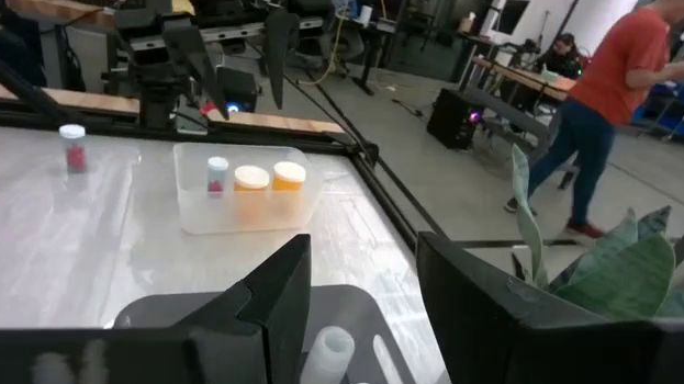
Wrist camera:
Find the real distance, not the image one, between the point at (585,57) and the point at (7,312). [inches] 162.1
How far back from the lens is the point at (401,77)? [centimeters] 504.6
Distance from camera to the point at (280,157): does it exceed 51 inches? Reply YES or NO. NO
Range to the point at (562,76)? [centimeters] 334.6
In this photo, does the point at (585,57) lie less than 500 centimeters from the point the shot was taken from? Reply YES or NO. YES
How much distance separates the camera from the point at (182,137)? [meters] 0.610
